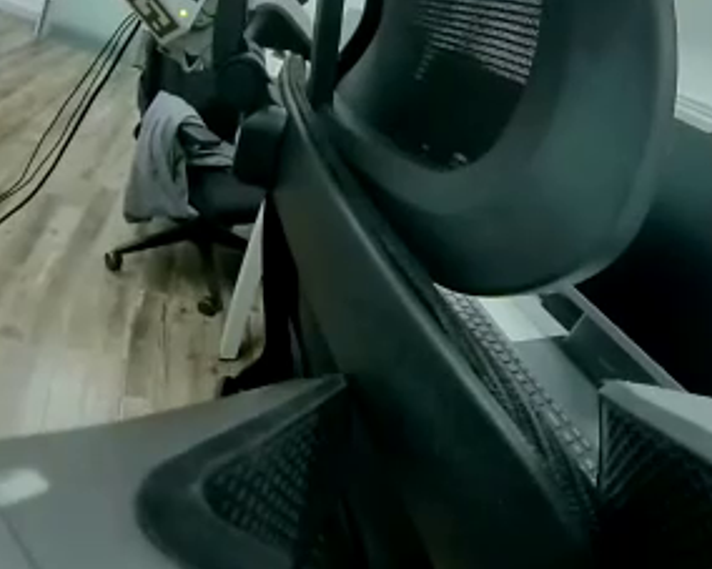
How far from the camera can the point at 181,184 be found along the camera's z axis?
41.40 inches

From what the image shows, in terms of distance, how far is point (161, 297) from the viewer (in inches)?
52.39

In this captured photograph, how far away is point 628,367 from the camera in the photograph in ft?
1.54

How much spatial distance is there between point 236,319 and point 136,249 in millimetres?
492

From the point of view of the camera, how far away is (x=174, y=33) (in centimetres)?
29.0

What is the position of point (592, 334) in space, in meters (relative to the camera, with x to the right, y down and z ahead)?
(0.362, 0.094, 0.523)

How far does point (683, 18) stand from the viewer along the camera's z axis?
208.3cm

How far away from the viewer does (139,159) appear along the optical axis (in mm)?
994

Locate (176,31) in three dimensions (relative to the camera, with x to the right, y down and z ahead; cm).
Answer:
(-16.8, -20.5, 28.5)

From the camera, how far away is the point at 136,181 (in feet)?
3.34

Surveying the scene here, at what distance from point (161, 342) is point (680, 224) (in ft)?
4.40

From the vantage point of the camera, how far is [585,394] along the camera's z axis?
0.49m

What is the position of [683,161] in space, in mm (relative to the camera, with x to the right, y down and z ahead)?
(428, -150, 360)

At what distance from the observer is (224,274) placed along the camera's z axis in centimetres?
148.8
